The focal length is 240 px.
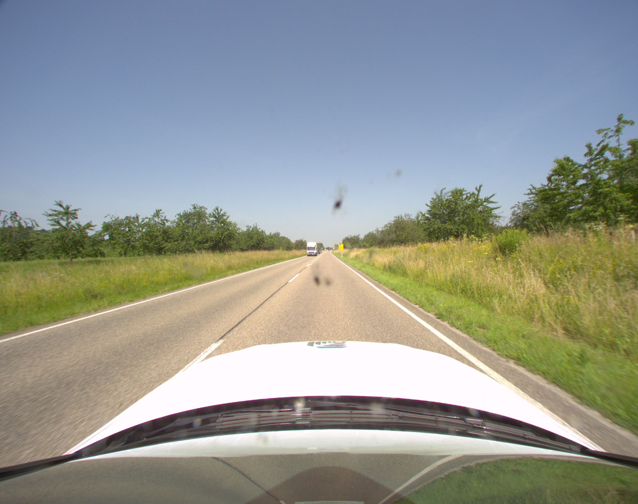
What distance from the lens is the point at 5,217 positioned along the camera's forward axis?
2354cm

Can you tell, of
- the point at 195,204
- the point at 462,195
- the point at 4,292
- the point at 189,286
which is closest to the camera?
the point at 4,292

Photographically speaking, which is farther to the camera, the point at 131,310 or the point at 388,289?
the point at 388,289

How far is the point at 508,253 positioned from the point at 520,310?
353 centimetres

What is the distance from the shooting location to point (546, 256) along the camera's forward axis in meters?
7.07

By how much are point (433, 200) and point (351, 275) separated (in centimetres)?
1774

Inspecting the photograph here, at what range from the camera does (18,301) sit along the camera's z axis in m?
6.79

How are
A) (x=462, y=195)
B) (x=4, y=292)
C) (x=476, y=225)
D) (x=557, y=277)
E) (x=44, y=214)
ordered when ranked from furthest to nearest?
(x=462, y=195) > (x=476, y=225) > (x=44, y=214) > (x=4, y=292) > (x=557, y=277)

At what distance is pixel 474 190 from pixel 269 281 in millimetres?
25844

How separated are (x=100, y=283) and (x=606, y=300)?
15.0m

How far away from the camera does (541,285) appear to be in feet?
18.0

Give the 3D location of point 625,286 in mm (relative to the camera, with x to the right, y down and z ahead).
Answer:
(5885, 689, 4650)

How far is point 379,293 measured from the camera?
27.4 feet

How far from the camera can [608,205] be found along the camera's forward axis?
10795 millimetres

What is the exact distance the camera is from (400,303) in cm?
682

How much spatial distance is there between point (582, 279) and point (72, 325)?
35.5 ft

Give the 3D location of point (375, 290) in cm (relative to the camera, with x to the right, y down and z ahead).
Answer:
(199, 149, 906)

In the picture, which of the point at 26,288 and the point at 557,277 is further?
the point at 26,288

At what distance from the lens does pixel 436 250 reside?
1448cm

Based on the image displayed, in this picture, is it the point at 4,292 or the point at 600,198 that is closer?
the point at 4,292

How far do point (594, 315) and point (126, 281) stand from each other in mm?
14545

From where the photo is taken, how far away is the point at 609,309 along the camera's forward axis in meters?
4.10

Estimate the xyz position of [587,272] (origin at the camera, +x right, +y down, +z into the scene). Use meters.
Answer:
(6.07, 0.49, 5.49)
